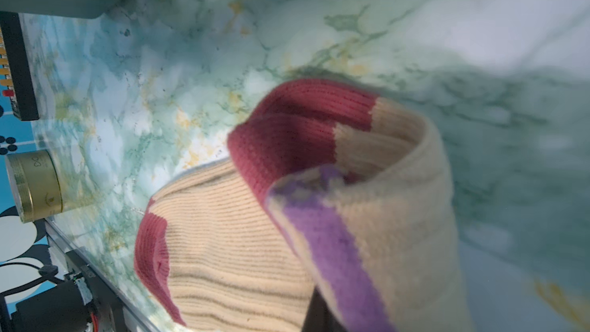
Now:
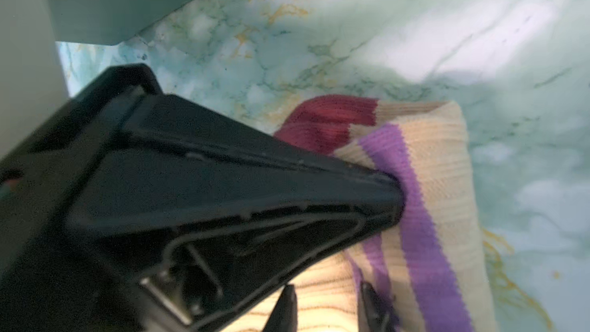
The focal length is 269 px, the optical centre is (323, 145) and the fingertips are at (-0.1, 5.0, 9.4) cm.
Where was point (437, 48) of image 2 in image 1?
[536, 22]
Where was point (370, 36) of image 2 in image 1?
[422, 1]
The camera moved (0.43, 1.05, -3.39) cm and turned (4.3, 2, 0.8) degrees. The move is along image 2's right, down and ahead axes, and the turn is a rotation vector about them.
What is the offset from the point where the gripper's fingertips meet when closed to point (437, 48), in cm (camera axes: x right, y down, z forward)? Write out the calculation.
In image 1: (536, 22)
Lens distortion: small
Without the rotation = (536, 22) rotated by (-4.3, -2, -0.8) degrees = (514, 46)
Shift in x = 514 - 437 = 77 px
Pixels from centre = 514 - 323 = 191 px
Depth = (focal length × move right - pixels from centre × move ahead) / shift = (269 × 0.43 - 191 × (-3.39)) / 77 = (115.67 - (-647.49)) / 77 = 763.16 / 77 = 9.9 cm
Right of the camera ≈ 4.2 cm
Down from the camera ≈ -3.4 cm
From the fingertips = (right, down, depth) - fingertips = (4.2, -3.4, 9.9) - (-0.1, 5.0, 9.4) = (4.3, -8.4, 0.5) cm
Would the fingertips close on that exact spot? no
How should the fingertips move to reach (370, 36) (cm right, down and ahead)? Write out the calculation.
In image 1: (422, 1)
Lens distortion: small
Without the rotation = (422, 1) rotated by (-4.3, -2, -0.8) degrees = (406, 26)
Shift in x = 406 - 370 = 36 px
Pixels from centre = 406 - 323 = 83 px
Depth = (focal length × move right - pixels from centre × move ahead) / shift = (269 × 0.43 - 83 × (-3.39)) / 36 = (115.67 - (-281.37)) / 36 = 397.04 / 36 = 11.0 cm
Right of the camera ≈ 1.9 cm
Down from the camera ≈ -4.2 cm
From the fingertips = (right, down, depth) - fingertips = (1.9, -4.2, 11.0) - (-0.1, 5.0, 9.4) = (2.0, -9.2, 1.6) cm
Would the fingertips close on that exact spot? no
